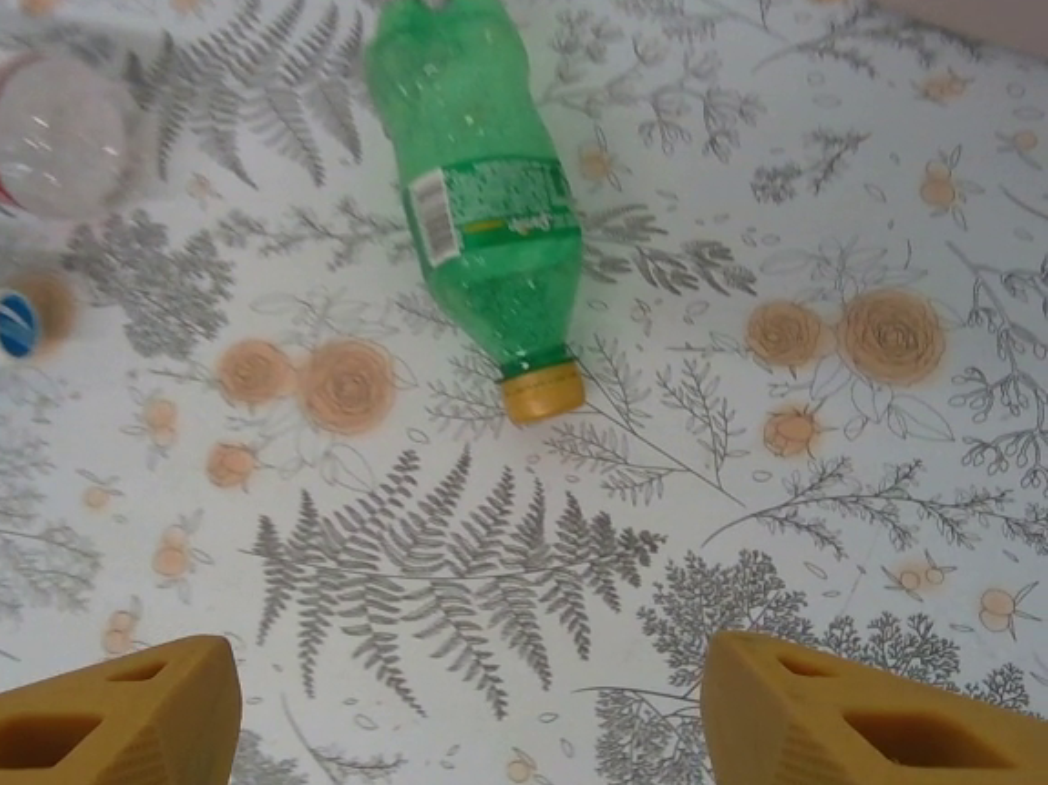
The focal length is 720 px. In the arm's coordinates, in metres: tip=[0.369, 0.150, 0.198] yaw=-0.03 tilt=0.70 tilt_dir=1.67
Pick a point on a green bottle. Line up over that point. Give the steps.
Green bottle: pixel (483, 192)
Going straight down, the gripper lands at: (519, 609)
Error right in the picture ≈ -0.007 m
Error up in the picture ≈ 0.138 m
Picture right, in the arm's axes = (cos(yaw), sin(yaw)) = (cos(-0.03), sin(-0.03)) = (1.000, -0.030)
Picture up, in the arm's axes = (-sin(yaw), cos(yaw)) = (0.030, 1.000)
Move = error right × picture right + error up × picture up = -0.007 × (1.000, -0.030) + 0.138 × (0.030, 1.000) = (-0.003, 0.138) m
Target = tip + move = (0.369, 0.150) + (-0.003, 0.138) = (0.366, 0.288) m
Length of the move = √((-0.003)² + 0.138²) = 0.138 m
Lined up before the move (within 0.02 m)? 0.138 ≥ 0.02, so no
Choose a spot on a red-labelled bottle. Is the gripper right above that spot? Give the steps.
Red-labelled bottle: pixel (10, 121)
Going straight down, the gripper lands at: (519, 609)
Error right in the picture ≈ -0.177 m
Error up in the picture ≈ 0.171 m
Picture right, in the arm's axes = (cos(yaw), sin(yaw)) = (cos(-0.03), sin(-0.03)) = (1.000, -0.030)
Picture up, in the arm's axes = (-sin(yaw), cos(yaw)) = (0.030, 1.000)
Move = error right × picture right + error up × picture up = -0.177 × (1.000, -0.030) + 0.171 × (0.030, 1.000) = (-0.172, 0.176) m
Target = tip + move = (0.369, 0.150) + (-0.172, 0.176) = (0.197, 0.326) m
Length of the move = √((-0.172)² + 0.176²) = 0.246 m
Lined up (within 0.02 m)? 0.246 ≥ 0.02, so no
